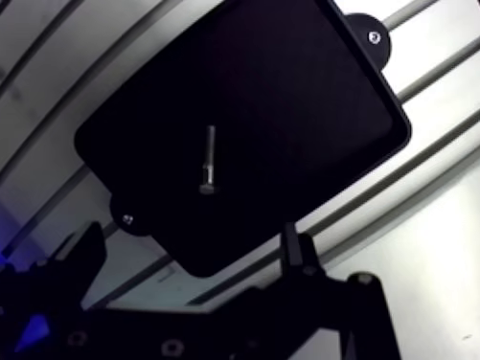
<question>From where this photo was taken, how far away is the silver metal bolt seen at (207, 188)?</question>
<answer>248 millimeters</answer>
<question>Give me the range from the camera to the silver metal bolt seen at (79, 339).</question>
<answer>81 millimeters</answer>
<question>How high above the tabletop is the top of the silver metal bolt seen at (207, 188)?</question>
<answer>17 millimeters</answer>
